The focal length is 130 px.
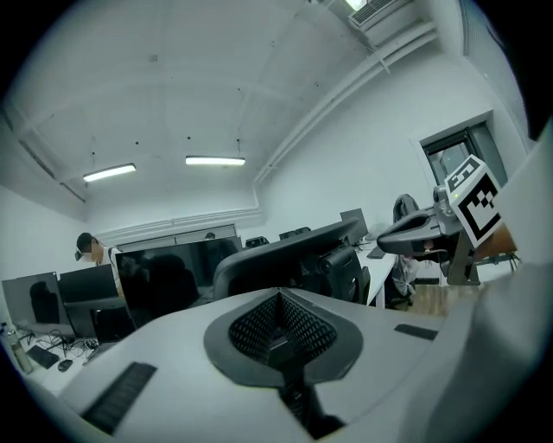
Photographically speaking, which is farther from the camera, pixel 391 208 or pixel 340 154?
pixel 340 154

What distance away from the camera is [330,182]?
2.22 metres

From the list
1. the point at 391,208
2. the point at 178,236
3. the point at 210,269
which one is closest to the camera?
the point at 210,269

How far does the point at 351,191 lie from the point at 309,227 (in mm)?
1170

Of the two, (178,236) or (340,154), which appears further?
(178,236)

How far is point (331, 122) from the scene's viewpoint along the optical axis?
1.92 meters

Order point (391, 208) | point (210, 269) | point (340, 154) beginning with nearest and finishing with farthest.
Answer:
point (210, 269) → point (391, 208) → point (340, 154)

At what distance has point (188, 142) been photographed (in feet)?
7.29

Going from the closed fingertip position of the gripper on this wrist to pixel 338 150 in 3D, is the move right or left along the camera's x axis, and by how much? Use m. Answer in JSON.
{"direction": "right", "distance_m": 1.053}

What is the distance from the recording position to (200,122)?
6.230ft

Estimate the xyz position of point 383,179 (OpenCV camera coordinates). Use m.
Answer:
(1.506, -0.597, 1.499)

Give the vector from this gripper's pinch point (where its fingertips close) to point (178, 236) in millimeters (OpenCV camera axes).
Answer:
(-2713, 359, 2985)

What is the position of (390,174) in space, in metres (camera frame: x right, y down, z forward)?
(1.567, -0.650, 1.394)

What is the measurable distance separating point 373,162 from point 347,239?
127.5 centimetres

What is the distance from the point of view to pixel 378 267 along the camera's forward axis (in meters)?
0.79

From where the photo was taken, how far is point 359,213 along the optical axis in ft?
5.15

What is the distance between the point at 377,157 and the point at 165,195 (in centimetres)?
446.9

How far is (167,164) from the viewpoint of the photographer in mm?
2504

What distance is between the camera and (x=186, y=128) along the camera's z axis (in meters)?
1.89

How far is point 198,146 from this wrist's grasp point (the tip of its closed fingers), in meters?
3.40

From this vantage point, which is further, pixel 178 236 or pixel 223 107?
pixel 178 236

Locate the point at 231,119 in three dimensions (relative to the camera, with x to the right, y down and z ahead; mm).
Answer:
(-881, -1977, 2079)

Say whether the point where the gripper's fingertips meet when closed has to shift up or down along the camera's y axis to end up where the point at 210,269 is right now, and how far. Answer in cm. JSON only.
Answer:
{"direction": "down", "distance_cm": 16.9}

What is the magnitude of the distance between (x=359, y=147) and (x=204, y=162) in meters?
2.78

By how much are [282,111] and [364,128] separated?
1.58 m

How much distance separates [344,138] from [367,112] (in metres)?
0.56

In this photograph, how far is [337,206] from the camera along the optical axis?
2195 millimetres
